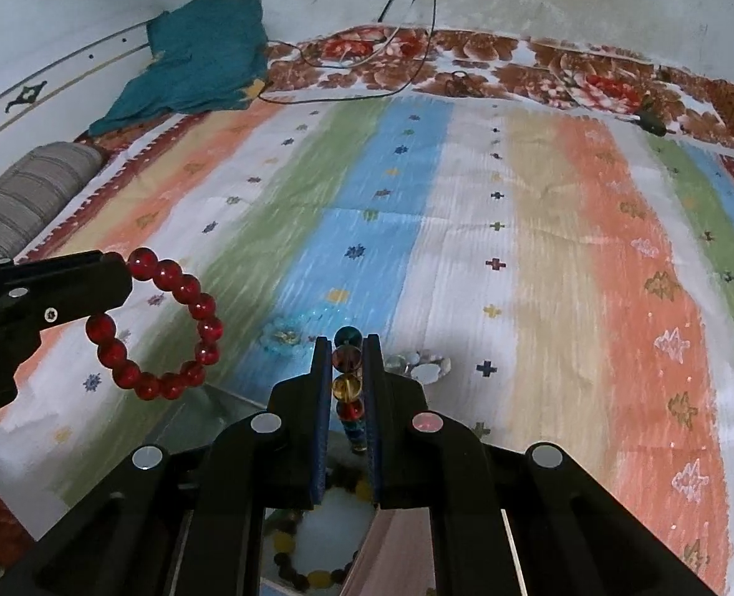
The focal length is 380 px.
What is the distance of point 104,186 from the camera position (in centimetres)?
56.7

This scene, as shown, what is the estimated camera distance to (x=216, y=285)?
14.58 inches

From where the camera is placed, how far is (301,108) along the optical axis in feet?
2.229

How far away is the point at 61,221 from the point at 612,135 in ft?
3.278

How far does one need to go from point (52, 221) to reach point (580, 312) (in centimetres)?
80.1

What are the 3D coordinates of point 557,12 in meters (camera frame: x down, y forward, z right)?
(-0.706, 0.684, 0.500)

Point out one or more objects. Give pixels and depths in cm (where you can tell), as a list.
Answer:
- box [335, 537]: 20.5 cm
- dark-and-yellow bracelet [310, 569]
- red bracelet [161, 326]

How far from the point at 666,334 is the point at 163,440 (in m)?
0.440

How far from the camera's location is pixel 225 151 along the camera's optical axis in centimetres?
58.4

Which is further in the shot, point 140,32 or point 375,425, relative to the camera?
point 140,32

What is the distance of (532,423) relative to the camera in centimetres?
24.9

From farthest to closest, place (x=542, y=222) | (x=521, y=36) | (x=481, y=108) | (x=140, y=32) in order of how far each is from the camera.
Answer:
(x=140, y=32) → (x=521, y=36) → (x=481, y=108) → (x=542, y=222)

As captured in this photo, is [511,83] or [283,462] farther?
[511,83]

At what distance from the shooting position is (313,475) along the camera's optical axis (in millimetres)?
71

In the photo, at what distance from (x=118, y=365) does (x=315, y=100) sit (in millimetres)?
722

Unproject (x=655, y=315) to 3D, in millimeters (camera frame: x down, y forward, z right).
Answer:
(25, 297, 281)

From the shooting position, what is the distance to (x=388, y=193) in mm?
460

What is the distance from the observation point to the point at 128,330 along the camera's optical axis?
33.0cm
